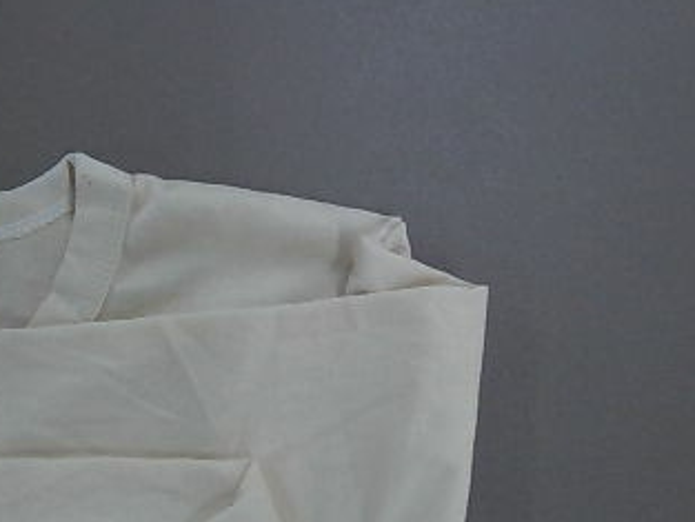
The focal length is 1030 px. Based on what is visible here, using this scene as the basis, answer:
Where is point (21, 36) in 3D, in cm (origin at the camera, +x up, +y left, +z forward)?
(7.7, 11.2, 35.6)

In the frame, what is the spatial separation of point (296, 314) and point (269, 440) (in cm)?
4.2

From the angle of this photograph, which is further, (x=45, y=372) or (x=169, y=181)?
(x=169, y=181)

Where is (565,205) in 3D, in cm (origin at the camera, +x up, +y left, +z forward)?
(1.9, -7.5, 36.1)

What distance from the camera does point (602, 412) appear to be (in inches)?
13.41

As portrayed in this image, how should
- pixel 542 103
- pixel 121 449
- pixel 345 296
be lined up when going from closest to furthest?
pixel 121 449, pixel 345 296, pixel 542 103

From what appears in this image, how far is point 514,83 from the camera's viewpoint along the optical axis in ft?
1.222

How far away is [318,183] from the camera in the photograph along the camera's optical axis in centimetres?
35.3

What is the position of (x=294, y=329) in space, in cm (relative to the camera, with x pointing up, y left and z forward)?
(-2.2, 1.7, 33.5)

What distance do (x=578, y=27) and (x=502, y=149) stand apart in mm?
58

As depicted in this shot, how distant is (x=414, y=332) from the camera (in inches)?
13.05

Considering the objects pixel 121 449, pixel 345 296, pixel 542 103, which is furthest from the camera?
pixel 542 103

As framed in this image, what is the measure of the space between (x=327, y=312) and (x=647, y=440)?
11.3 centimetres

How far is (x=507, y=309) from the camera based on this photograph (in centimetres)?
34.7

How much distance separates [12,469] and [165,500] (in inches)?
1.88

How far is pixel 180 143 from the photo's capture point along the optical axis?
35.2 cm

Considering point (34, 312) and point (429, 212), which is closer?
point (34, 312)

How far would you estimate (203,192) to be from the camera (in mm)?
345

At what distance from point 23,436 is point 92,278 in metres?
0.054

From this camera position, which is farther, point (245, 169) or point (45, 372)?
point (245, 169)

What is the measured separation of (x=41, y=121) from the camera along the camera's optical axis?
1.140 feet

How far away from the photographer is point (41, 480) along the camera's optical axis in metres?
0.313

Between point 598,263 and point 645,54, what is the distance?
0.083m
